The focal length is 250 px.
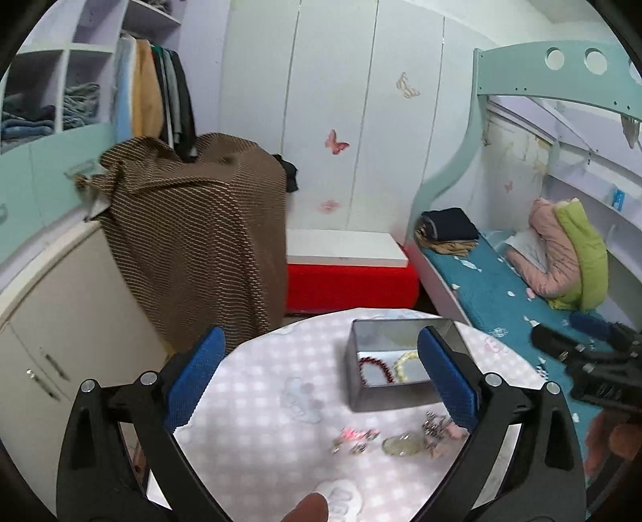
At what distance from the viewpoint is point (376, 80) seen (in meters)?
0.985

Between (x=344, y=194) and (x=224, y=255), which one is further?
(x=344, y=194)

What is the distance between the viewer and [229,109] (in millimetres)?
1011

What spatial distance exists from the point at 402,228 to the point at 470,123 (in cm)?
78.1

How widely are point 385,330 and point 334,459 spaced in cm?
17.0

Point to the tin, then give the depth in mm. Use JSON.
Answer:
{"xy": [385, 398], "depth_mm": 224}

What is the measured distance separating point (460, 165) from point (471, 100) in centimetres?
42.1

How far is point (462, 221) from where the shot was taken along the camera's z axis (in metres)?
1.176

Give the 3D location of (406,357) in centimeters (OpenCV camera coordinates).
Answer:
(11.7, 13.7, 30.8)

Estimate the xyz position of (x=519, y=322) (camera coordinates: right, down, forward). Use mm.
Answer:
(812, 262, 747)

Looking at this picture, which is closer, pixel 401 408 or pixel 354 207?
pixel 401 408

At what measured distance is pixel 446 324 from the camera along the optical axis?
29.4 cm

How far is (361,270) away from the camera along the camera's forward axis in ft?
3.761

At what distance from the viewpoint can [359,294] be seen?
1.210m

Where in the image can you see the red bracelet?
(375, 368)

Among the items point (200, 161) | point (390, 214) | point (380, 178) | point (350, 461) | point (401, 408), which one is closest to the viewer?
point (350, 461)

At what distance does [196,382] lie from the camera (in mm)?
77

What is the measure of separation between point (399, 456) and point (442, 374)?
0.202 meters

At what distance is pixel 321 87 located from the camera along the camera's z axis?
100.0cm
